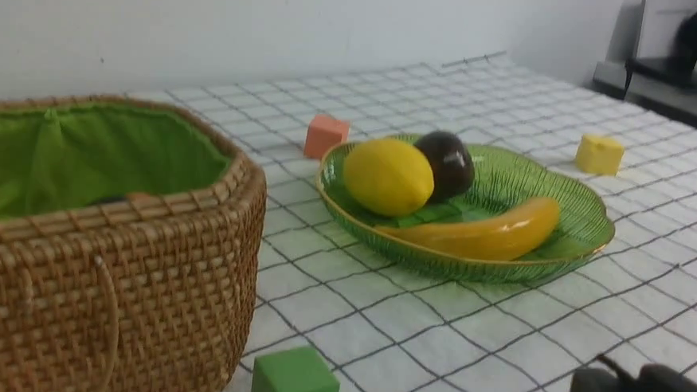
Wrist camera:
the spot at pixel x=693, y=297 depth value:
60 centimetres
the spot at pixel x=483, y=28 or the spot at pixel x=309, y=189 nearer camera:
the spot at pixel x=309, y=189
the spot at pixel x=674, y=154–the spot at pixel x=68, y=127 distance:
79 centimetres
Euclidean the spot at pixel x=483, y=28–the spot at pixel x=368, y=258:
74 centimetres
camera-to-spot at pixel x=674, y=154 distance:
95 centimetres
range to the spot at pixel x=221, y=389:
41 centimetres
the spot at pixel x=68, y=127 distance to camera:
44 centimetres
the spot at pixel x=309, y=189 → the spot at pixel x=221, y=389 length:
31 centimetres
